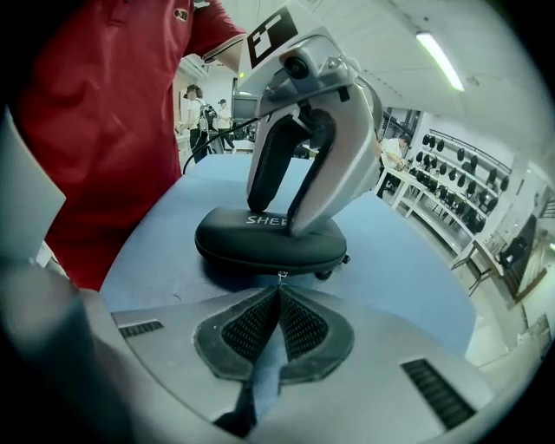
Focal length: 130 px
From the lens, pixel <274, 154> is about 114 mm away.
As far as I can tell, pixel <225, 158> is 491 mm from the camera.
Along the camera's viewing axis, pixel <346, 229> is 229 mm out.
